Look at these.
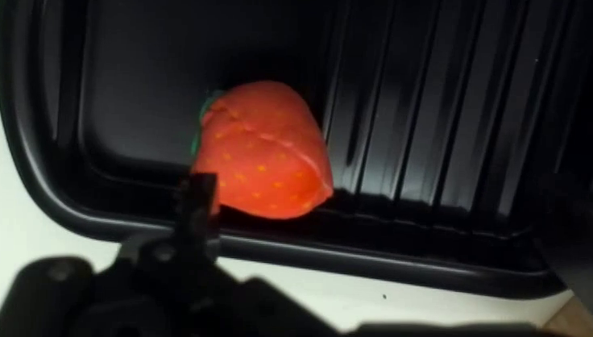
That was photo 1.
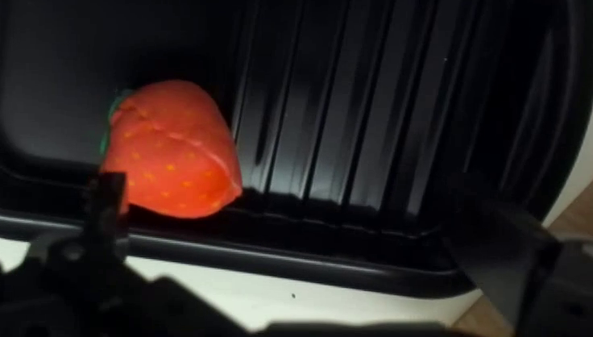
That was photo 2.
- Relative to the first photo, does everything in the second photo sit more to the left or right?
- Left.
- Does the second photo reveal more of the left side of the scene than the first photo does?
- No.
